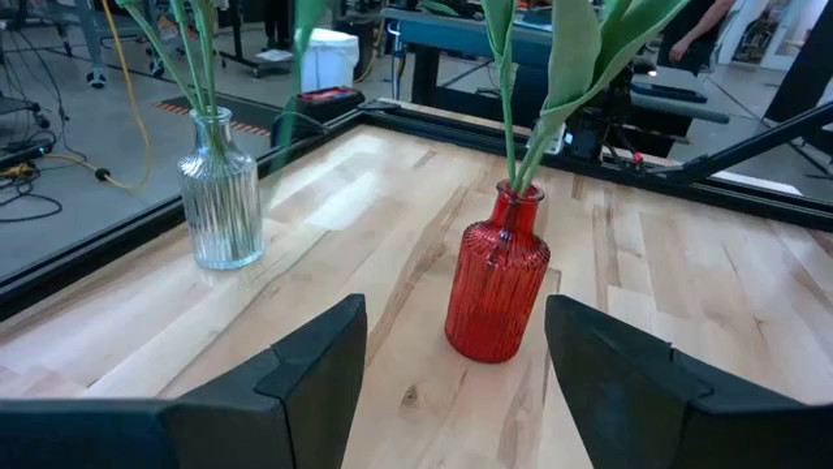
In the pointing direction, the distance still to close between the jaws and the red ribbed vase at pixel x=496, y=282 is 14.5 centimeters.
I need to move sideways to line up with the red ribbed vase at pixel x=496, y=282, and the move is 3.8 centimeters to the right.
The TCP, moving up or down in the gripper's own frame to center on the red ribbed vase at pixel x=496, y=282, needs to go 6.2 centimeters down.
